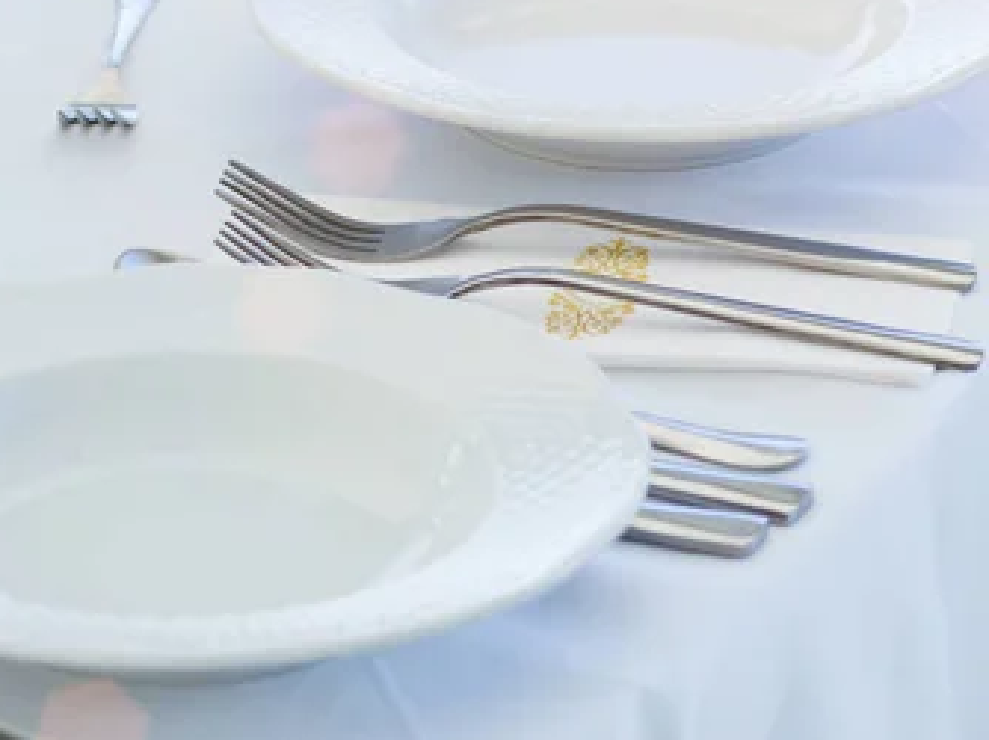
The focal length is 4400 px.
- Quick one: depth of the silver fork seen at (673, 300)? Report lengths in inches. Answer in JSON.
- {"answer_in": 43.4}
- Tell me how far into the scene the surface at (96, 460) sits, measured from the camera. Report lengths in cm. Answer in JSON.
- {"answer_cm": 103.2}
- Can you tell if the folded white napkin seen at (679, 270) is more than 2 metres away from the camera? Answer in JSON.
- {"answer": false}
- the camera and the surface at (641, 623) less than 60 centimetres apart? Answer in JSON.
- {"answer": false}
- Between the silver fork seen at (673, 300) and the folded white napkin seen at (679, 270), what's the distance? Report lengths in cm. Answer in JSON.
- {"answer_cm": 3.6}
